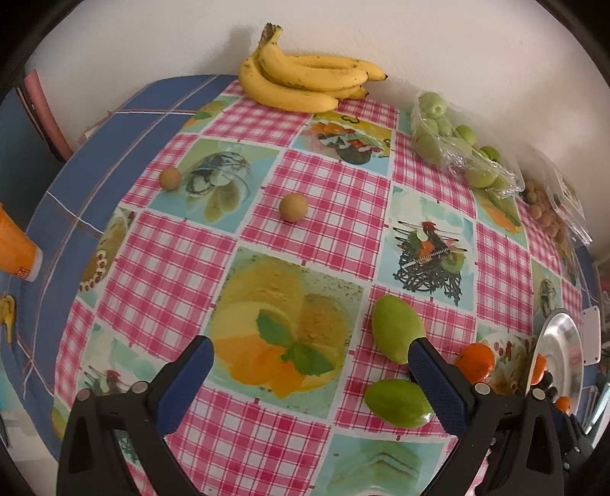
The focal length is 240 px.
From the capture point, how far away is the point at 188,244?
0.196 metres

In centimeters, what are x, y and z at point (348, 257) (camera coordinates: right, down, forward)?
(3.5, -0.9, 20.5)

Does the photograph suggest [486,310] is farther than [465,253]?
No

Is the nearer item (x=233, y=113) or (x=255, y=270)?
(x=255, y=270)

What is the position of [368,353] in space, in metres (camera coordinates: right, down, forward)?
(0.049, 0.069, 0.177)

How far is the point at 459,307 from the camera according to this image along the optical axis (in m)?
0.197

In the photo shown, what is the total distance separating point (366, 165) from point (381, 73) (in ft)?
0.607

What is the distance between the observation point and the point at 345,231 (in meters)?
0.214

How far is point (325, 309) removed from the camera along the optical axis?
0.187m

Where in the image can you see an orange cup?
(15, 248)

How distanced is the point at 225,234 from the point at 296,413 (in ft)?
0.536

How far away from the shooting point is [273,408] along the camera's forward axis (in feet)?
0.509

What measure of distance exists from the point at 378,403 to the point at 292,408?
0.213ft

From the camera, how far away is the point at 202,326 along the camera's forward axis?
0.172 metres

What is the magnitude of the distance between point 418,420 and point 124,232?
1.065 feet

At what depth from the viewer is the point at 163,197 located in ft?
0.697

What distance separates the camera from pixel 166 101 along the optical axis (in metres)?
0.291
